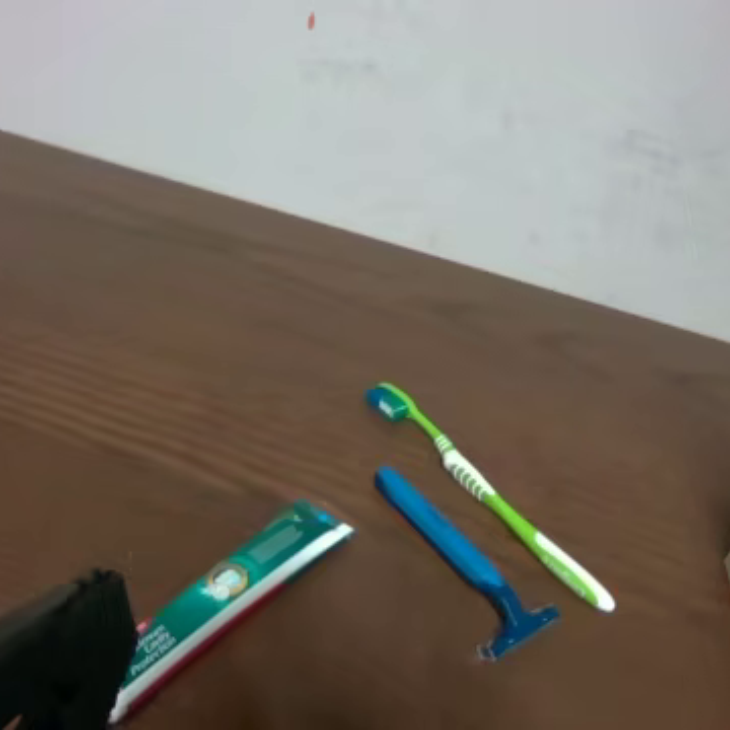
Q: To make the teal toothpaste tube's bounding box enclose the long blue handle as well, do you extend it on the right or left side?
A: right
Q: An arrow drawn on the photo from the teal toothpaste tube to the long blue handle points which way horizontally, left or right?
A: right
